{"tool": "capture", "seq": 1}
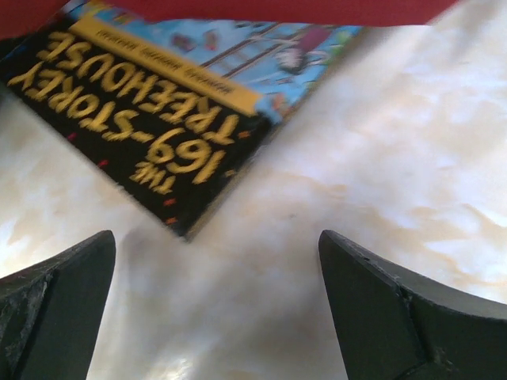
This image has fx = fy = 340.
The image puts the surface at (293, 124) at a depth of 17.8 centimetres.
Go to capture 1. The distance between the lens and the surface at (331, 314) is 14.9 centimetres.
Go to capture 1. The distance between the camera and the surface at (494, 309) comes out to 7.7 centimetres.
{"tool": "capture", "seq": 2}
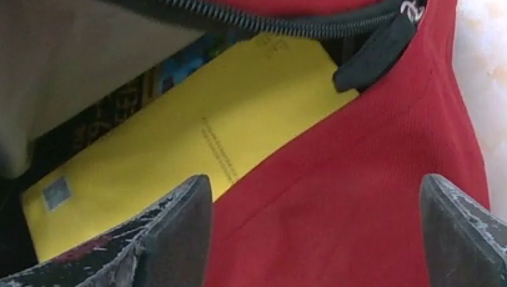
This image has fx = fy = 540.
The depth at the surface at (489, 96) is 33.2 centimetres.
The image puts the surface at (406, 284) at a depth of 22.1 centimetres.
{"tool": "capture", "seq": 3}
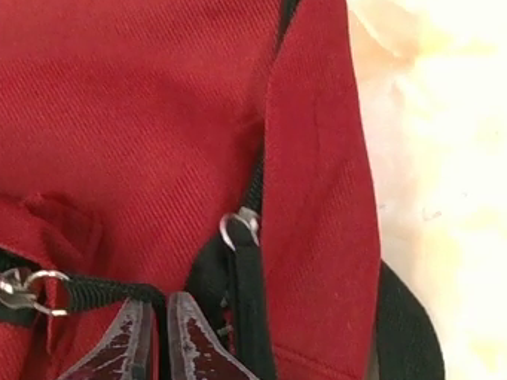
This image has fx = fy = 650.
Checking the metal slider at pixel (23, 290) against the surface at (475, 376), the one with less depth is the metal slider at pixel (23, 290).
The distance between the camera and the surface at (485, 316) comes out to 22.5 centimetres.
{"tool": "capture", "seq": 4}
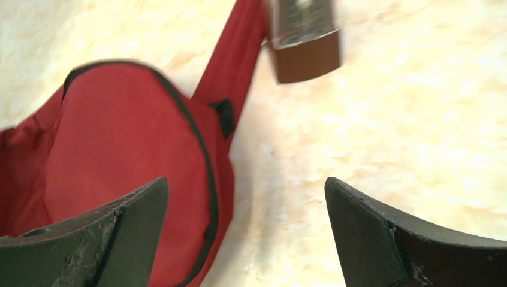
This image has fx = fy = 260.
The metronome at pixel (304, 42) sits 30.8 centimetres from the camera.
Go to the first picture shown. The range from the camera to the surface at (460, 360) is 6.5 centimetres.
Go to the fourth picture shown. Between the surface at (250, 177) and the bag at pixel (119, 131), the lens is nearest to the bag at pixel (119, 131).
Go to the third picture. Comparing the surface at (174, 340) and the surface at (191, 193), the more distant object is the surface at (191, 193).
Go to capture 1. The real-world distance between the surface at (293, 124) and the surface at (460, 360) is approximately 13.2 centimetres.
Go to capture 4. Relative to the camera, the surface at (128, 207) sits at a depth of 9.7 centimetres.
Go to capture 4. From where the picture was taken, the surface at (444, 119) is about 30.7 centimetres away.
